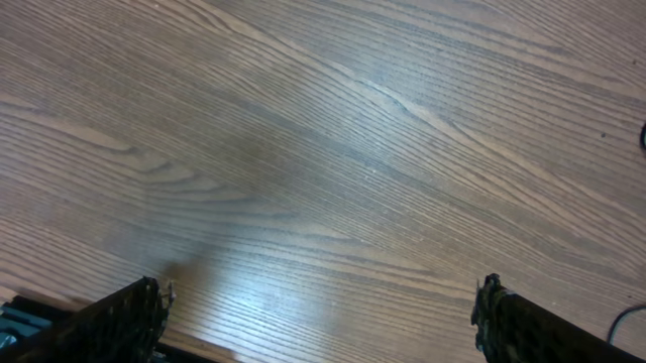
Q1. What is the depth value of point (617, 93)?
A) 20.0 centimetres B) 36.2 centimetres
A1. B

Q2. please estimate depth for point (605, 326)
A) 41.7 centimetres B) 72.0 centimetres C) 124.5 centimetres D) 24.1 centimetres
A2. A

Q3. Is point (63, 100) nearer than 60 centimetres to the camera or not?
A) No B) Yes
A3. B

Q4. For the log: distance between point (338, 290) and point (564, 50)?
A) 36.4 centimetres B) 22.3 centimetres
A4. A

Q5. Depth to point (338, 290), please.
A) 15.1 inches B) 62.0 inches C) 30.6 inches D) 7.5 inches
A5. A

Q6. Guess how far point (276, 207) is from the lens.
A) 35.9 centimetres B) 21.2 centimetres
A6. A

